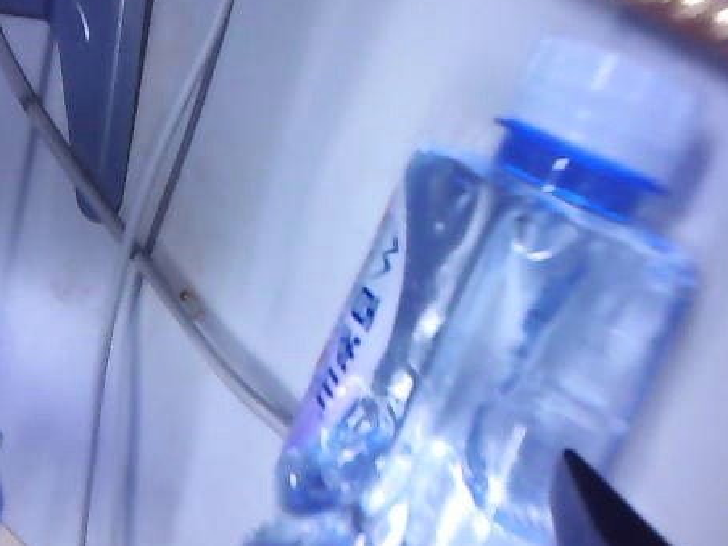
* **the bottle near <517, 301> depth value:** 143 mm
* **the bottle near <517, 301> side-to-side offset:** right by 42 mm
